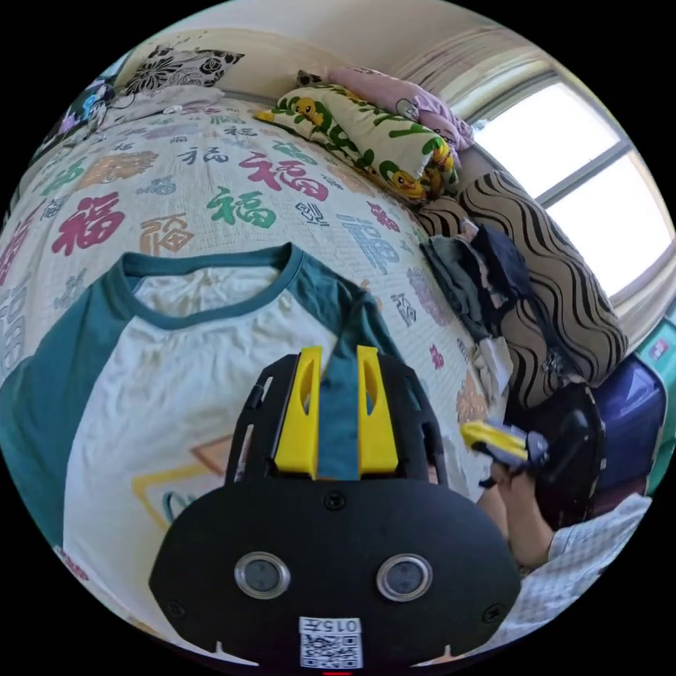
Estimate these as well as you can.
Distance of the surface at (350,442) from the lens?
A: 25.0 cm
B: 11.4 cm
A
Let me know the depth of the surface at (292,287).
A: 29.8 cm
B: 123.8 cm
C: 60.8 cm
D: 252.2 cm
A
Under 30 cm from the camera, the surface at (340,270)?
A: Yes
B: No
B
